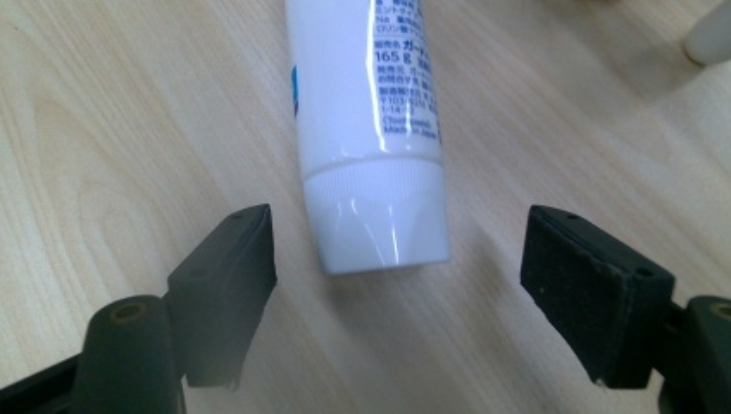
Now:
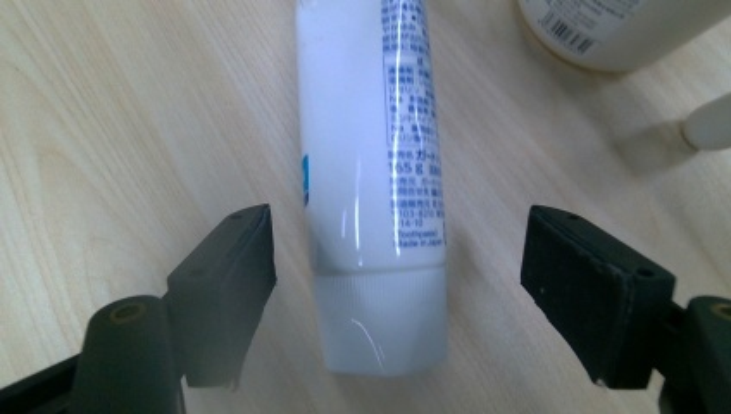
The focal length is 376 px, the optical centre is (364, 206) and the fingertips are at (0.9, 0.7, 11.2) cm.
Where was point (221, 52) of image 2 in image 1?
[213, 2]
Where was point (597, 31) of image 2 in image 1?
out of view
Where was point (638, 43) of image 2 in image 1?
out of view
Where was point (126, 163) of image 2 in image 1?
[121, 108]
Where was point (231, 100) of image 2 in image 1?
[224, 45]
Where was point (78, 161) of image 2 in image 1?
[74, 109]
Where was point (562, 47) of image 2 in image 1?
out of view
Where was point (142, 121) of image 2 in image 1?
[136, 69]
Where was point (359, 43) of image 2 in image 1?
out of view
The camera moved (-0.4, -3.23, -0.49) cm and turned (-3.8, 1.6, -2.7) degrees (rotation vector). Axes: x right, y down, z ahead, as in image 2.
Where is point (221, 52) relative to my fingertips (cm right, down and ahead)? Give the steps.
Same point in image 1: (213, 2)
Lens distortion: small
Without the rotation = (213, 2) rotated by (3.8, -1.6, 2.7) degrees = (205, -42)
Shift in y = -42 - 52 = -94 px
Pixels from centre = -42 - 206 = -248 px
Depth = (focal length · move down - pixels from centre · move ahead) / shift = (376 · (-3.23) - (-248) · (-0.49)) / (-94) = (-1214.48 - 121.52) / (-94) = -1336 / (-94) = 14.2 cm
Right of the camera = (x - centre x) · depth / focal length = (221 - 364) · 14.2 / 376 = -5.4 cm
Down from the camera = (y - centre y) · depth / focal length = (52 - 206) · 14.2 / 376 = -5.8 cm
Offset = (right, down, depth) - fingertips = (-5.4, -5.8, 14.2) - (0.9, 0.7, 11.2) = (-6.3, -6.5, 3.0) cm
Would closing now pinch that exact spot? no
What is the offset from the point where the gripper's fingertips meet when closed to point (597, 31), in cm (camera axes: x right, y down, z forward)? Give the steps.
Same point in image 1: out of view, so can't triangulate
Depth by eye ≈ 12.0 cm
Right of the camera = (x - centre x) · depth / focal length = (597 - 364) · 12.0 / 376 = 7.4 cm
Down from the camera = (y - centre y) · depth / focal length = (31 - 206) · 12.0 / 376 = -5.6 cm
Offset = (right, down, depth) - fingertips = (7.4, -5.6, 12.0) - (0.9, 0.7, 11.2) = (6.5, -6.3, 0.8) cm
Would closing now pinch that exact spot? no
